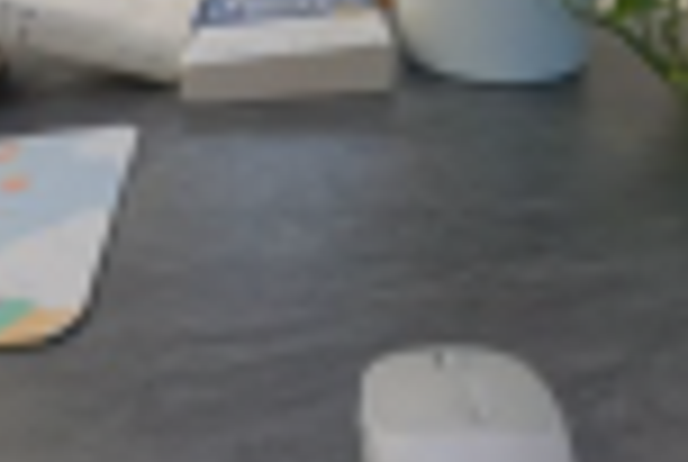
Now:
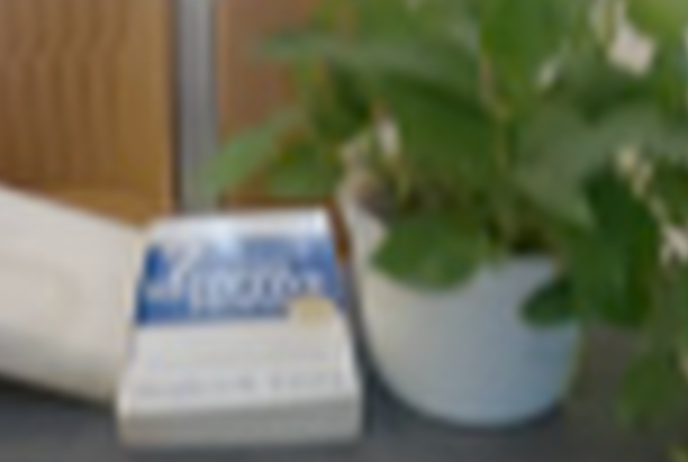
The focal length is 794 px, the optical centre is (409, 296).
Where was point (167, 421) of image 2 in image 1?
[224, 71]
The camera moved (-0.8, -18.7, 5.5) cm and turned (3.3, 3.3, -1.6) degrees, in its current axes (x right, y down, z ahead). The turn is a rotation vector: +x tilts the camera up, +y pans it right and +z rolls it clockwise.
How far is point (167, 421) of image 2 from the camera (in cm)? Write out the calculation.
Same point in image 1: (224, 71)
Lens distortion: too large to triangulate
Estimated depth: about 42.8 cm
